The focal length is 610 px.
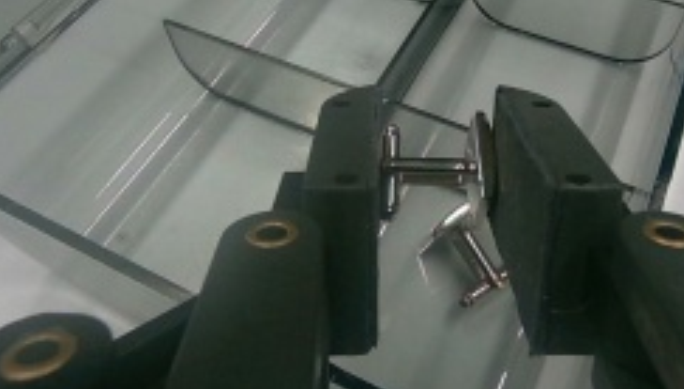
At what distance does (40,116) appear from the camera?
136 mm

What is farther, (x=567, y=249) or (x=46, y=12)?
(x=46, y=12)

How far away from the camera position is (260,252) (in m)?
0.071

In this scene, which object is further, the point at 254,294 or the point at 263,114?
the point at 263,114

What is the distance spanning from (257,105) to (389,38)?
4.5 cm

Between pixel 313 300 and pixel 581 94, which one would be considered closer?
pixel 313 300

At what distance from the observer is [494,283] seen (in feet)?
0.438

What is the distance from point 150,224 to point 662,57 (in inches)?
5.77

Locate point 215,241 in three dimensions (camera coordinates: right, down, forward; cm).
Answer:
(-3.0, 1.1, 15.0)

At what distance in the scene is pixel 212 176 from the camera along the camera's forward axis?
0.522ft

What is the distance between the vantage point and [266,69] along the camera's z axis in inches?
5.81

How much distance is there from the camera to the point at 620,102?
0.160 meters

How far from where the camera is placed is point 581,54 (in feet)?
0.552

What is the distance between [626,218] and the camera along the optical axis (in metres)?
0.073

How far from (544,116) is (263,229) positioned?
0.150 ft

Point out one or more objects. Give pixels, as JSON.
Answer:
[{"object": "silver cufflink", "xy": [437, 162]}]

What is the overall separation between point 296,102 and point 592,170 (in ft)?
0.300

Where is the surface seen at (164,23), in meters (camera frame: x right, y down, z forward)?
(-0.044, -0.043, 0.154)
